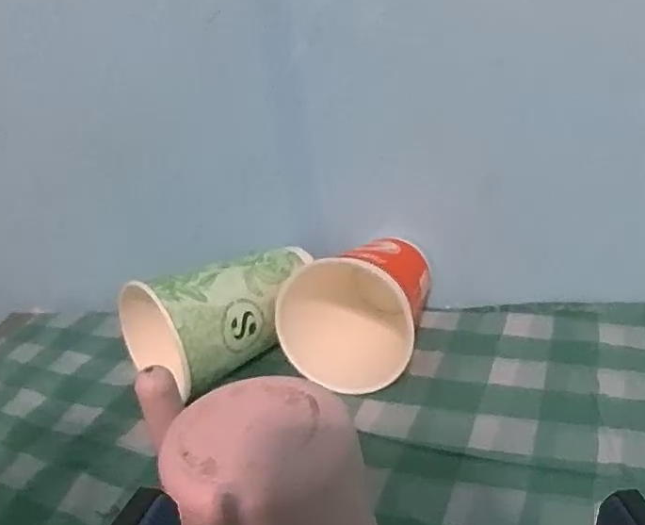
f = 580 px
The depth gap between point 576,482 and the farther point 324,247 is 20 centimetres.
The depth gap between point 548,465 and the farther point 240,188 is 19 centimetres.
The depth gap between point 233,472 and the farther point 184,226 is 32 centimetres.
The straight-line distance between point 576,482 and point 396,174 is 24 centimetres.
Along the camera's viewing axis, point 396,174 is 41 centimetres out.
